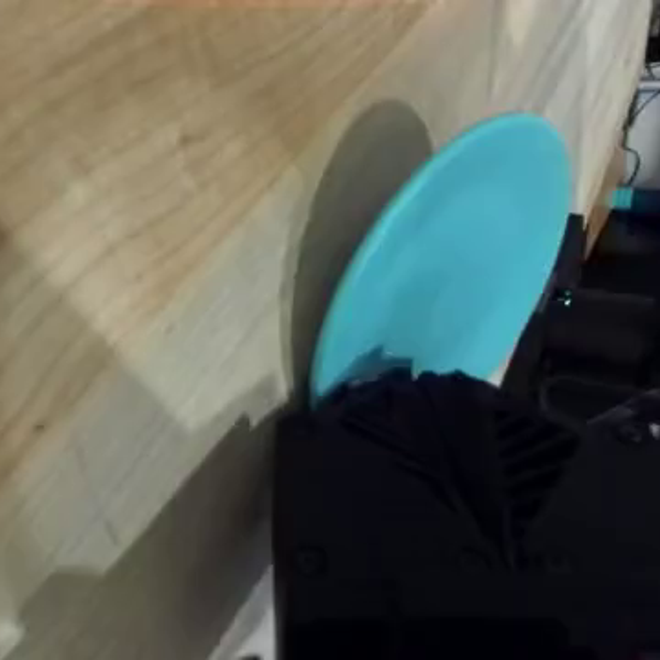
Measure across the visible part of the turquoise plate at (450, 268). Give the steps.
Actual size ≈ 7.5 cm
Opposite edges: (399, 365), (533, 116)
Size in pixels = √((533 − 399)² + (365 − 116)²) = 283 px
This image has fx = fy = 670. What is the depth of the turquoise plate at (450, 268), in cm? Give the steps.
Depth = focal length × actual size / size in pixels = 670 × 7.5 / 283 = 17.8 cm
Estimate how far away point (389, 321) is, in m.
0.184
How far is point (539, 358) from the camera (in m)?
0.441
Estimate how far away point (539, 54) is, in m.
0.340
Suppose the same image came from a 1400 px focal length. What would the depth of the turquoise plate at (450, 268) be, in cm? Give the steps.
Depth = focal length × actual size / size in pixels = 1400 × 7.5 / 283 = 37.1 cm
